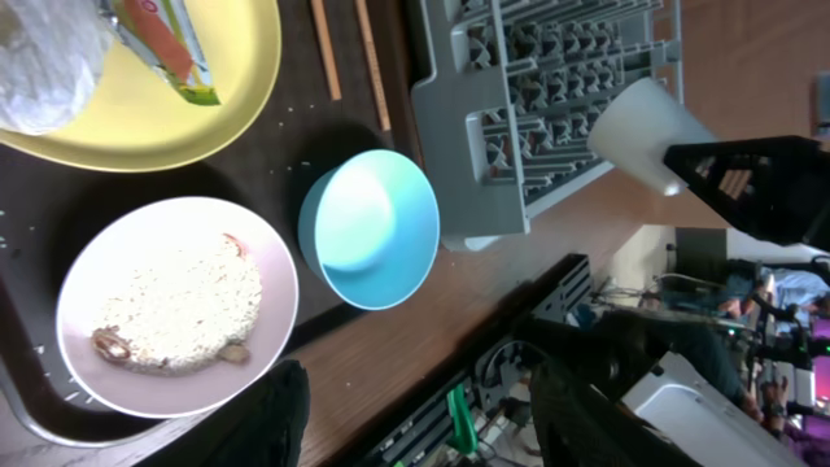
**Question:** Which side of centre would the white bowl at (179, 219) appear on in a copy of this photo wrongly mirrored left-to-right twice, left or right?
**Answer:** left

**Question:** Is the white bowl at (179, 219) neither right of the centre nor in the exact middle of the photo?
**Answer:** yes

